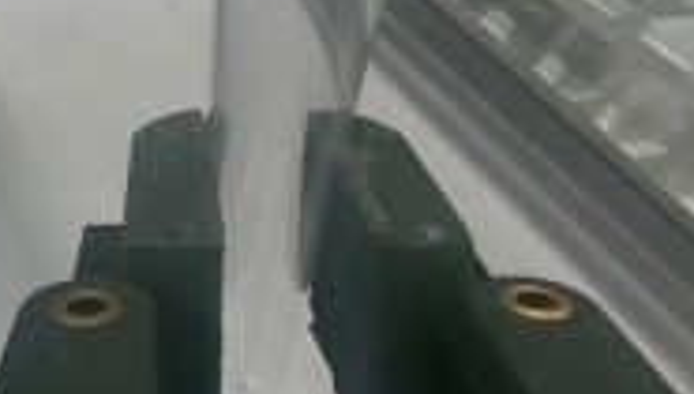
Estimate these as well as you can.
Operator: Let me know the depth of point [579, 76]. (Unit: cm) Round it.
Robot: about 20 centimetres
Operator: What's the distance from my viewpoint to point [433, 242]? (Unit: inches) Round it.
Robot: about 3 inches
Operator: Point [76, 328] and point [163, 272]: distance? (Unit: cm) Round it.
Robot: about 1 centimetre
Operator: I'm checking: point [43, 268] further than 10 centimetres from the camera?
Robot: yes
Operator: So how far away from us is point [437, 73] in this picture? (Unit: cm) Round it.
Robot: about 23 centimetres
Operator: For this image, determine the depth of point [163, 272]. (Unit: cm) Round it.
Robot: about 7 centimetres
